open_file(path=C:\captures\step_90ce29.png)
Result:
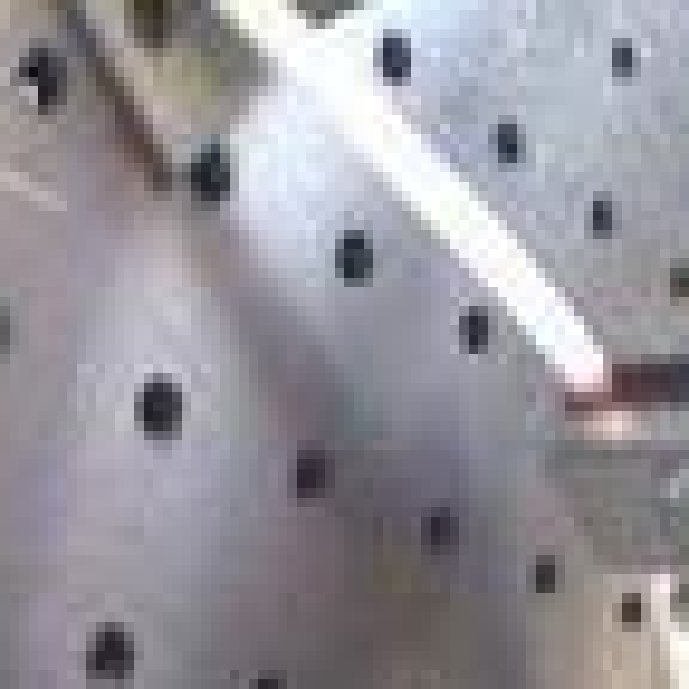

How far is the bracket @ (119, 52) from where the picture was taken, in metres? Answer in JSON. {"value_m": 0.120}
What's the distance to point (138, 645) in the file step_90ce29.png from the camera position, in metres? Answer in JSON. {"value_m": 0.124}
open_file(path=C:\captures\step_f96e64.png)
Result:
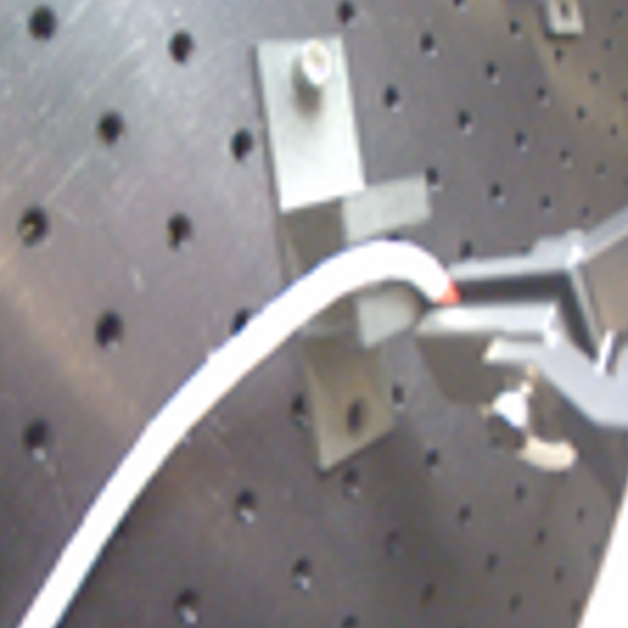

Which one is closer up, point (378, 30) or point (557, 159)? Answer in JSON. {"value": "point (378, 30)"}
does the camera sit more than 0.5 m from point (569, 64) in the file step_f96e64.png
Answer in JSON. {"value": false}
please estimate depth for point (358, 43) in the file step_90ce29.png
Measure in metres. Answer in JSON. {"value_m": 0.146}
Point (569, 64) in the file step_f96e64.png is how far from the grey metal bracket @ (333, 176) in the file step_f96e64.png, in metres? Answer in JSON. {"value_m": 0.149}
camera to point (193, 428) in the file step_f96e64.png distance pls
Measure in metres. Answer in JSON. {"value_m": 0.138}
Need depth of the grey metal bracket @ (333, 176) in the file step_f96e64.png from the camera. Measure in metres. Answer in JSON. {"value_m": 0.159}
